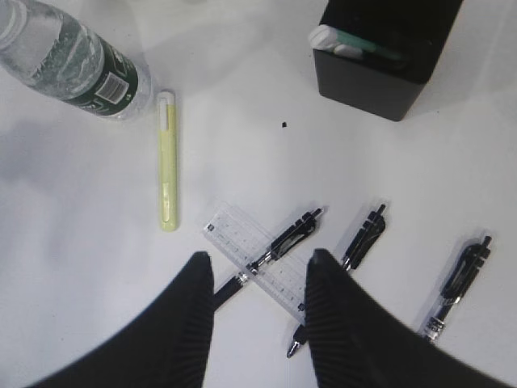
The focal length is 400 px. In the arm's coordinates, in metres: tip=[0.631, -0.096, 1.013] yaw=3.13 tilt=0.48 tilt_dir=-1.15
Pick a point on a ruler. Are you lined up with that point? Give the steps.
Ruler: at (236, 234)
Spot straight below the gripper: (307, 208)
Gap right in the picture ≈ -0.063 m
Gap up in the picture ≈ -0.023 m
Picture right, in the arm's axes = (cos(yaw), sin(yaw)) = (cos(3.13), sin(3.13)) = (-1.000, 0.012)
Picture up, in the arm's axes = (-sin(yaw), cos(yaw)) = (-0.012, -1.000)
Move = gap right · picture right + gap up · picture up = -0.063 · (-1.000, 0.012) + (-0.023) · (-0.012, -1.000) = (0.063, 0.022) m
Goal = tip + move = (0.631, -0.096) + (0.063, 0.022) = (0.694, -0.074) m
Distance to move = √(0.063² + 0.022²) = 0.067 m
Lined up (within 0.02 m)? 0.067 ≥ 0.02, so no
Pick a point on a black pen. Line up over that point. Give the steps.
Black pen: at (374, 225)
Spot straight below the gripper: (307, 208)
Gap right in the picture ≈ 0.054 m
Gap up in the picture ≈ -0.012 m
Picture right, in the arm's axes = (cos(yaw), sin(yaw)) = (cos(3.13), sin(3.13)) = (-1.000, 0.012)
Picture up, in the arm's axes = (-sin(yaw), cos(yaw)) = (-0.012, -1.000)
Move = gap right · picture right + gap up · picture up = 0.054 · (-1.000, 0.012) + (-0.012) · (-0.012, -1.000) = (-0.054, 0.013) m
Goal = tip + move = (0.631, -0.096) + (-0.054, 0.013) = (0.577, -0.083) m
Distance to move = √((-0.054)² + 0.013²) = 0.056 m
Lined up already (within 0.02 m)? 0.056 ≥ 0.02, so no
